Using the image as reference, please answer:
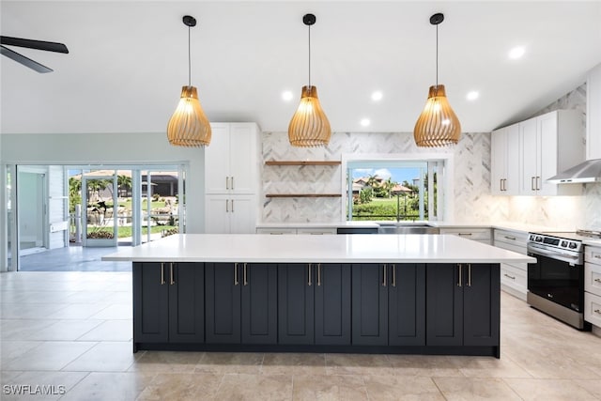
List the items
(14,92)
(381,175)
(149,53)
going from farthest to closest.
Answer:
(381,175)
(14,92)
(149,53)

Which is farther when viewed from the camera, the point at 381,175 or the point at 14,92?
the point at 381,175

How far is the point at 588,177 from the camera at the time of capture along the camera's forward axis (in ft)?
10.8

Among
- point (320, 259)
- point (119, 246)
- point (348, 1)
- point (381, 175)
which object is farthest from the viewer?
point (119, 246)

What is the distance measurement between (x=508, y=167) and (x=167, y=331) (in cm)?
482

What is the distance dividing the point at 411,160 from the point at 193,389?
174 inches

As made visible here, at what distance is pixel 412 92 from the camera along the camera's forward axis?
13.8ft

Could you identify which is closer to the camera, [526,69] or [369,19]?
[369,19]

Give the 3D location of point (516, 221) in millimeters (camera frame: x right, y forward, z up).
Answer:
(3301, 5023, -315)

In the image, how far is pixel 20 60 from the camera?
257 centimetres

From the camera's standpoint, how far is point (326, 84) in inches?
161

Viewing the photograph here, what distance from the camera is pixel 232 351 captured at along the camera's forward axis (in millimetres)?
2686

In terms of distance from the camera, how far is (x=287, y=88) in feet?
13.5

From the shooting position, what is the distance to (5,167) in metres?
5.44

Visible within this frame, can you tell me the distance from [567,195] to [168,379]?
15.4 ft

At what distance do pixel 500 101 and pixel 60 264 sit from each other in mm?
7695

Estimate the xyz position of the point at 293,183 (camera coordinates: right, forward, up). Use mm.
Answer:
(-113, 5277, 271)

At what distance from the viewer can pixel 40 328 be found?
3197 mm

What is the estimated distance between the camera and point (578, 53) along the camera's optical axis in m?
3.45

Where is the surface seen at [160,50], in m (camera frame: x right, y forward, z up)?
(-1.47, 3.45, 1.57)

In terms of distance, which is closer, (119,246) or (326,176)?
(326,176)

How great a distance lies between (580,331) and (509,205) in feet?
8.06

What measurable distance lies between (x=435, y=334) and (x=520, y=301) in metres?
2.17
